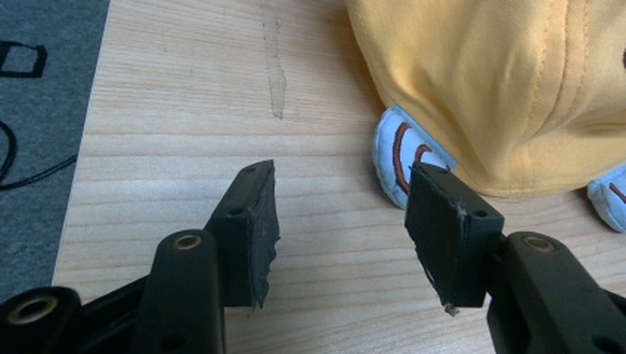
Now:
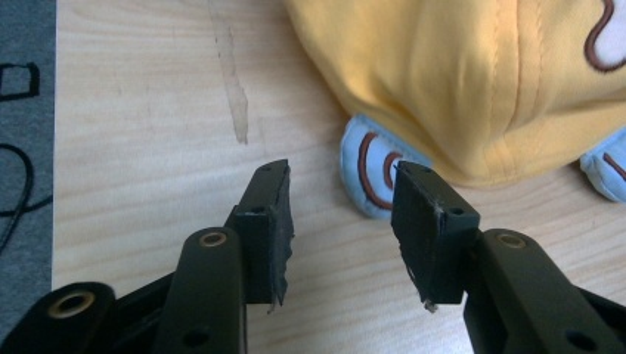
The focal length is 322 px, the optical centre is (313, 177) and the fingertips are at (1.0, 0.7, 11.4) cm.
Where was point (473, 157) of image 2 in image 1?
[502, 155]
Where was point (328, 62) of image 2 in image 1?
[377, 50]
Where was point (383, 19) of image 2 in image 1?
[436, 17]
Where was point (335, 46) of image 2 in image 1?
[388, 35]
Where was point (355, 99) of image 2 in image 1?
[396, 89]
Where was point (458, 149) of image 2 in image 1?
[491, 144]
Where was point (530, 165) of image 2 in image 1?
[546, 182]
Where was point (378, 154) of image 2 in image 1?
[411, 142]
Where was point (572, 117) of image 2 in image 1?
[588, 140]
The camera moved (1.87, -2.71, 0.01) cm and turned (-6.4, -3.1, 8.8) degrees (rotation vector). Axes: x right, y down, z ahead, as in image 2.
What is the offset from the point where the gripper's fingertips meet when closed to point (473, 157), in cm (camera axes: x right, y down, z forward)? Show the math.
In image 1: (502, 155)
Lens distortion: small
With the camera's turn undone = (502, 155) rotated by (6.4, 3.1, -8.8) degrees = (521, 85)
Parallax in y = 85 - 157 = -72 px
Pixels from centre = 85 - 177 = -92 px
Depth = (focal length * move down - pixels from centre * move ahead) / parallax = (322 * (-2.71) - (-92) * 0.01) / (-72) = (-872.62 - (-0.92)) / (-72) = -871.7 / (-72) = 12.1 cm
Right of the camera = (x - centre x) * depth / focal length = (473 - 313) * 12.1 / 322 = 6.0 cm
Down from the camera = (y - centre y) * depth / focal length = (157 - 177) * 12.1 / 322 = -0.8 cm
From the fingertips = (right, down, depth) - fingertips = (6.0, -0.8, 12.1) - (1.0, 0.7, 11.4) = (5.0, -1.5, 0.7) cm
Between the fingers? no
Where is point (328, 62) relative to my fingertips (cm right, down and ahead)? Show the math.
In image 1: (377, 50)
Lens distortion: small
With the camera's turn undone = (377, 50) rotated by (6.4, 3.1, -8.8) degrees = (375, -6)
Parallax in y = -6 - 62 = -68 px
Pixels from centre = -6 - 177 = -183 px
Depth = (focal length * move down - pixels from centre * move ahead) / parallax = (322 * (-2.71) - (-183) * 0.01) / (-68) = (-872.62 - (-1.83)) / (-68) = -870.79 / (-68) = 12.8 cm
Right of the camera = (x - centre x) * depth / focal length = (328 - 313) * 12.8 / 322 = 0.6 cm
Down from the camera = (y - centre y) * depth / focal length = (62 - 177) * 12.8 / 322 = -4.6 cm
From the fingertips = (right, down, depth) - fingertips = (0.6, -4.6, 12.8) - (1.0, 0.7, 11.4) = (-0.4, -5.3, 1.4) cm
Between the fingers? no
